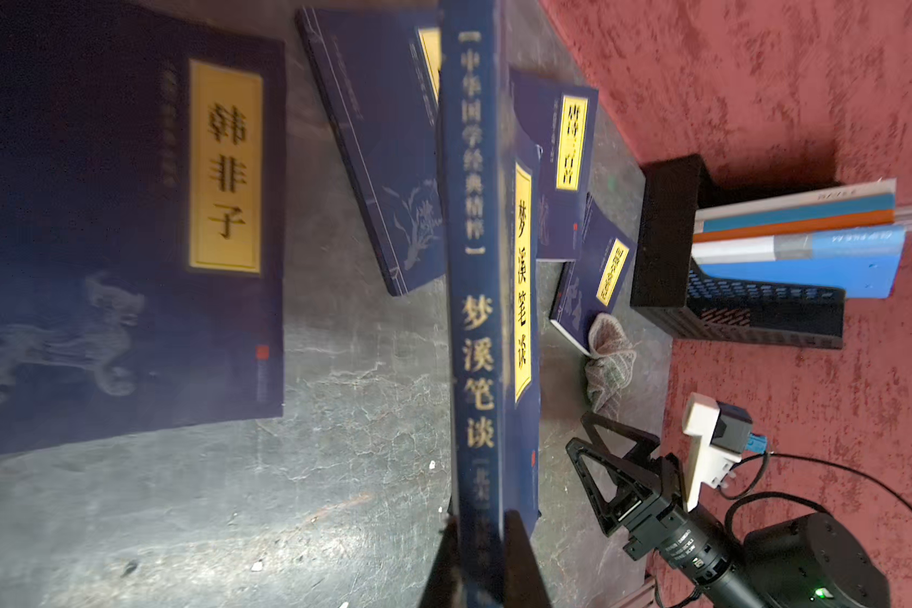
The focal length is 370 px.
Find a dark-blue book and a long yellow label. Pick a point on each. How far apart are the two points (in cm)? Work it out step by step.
Dark-blue book: pixel (592, 275), depth ≈ 52.8 cm
Long yellow label: pixel (618, 255), depth ≈ 56.1 cm
Gap across the image ≈ 6.0 cm
Depth gap = 56.1 - 52.8 = 3.3 cm
Total distance = √(gap across the image² + depth gap²) = √(6.0² + 3.3²) = 6.8 cm
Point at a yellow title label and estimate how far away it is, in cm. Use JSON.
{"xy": [226, 123], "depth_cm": 18.3}
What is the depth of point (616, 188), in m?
0.596
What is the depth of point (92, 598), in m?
0.181
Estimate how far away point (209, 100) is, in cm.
17.9
